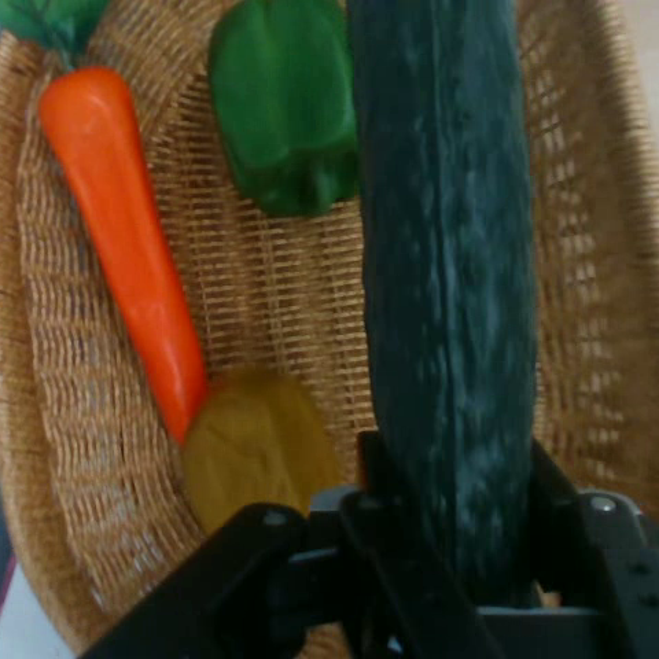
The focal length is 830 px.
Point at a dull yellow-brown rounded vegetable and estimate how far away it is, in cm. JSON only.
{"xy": [257, 441], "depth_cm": 33.1}
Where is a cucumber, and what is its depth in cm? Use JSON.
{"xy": [448, 276], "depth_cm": 13.7}
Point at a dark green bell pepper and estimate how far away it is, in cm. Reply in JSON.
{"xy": [282, 102], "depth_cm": 32.0}
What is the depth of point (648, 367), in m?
0.30
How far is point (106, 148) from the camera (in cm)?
33.9
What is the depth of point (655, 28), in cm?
35.9
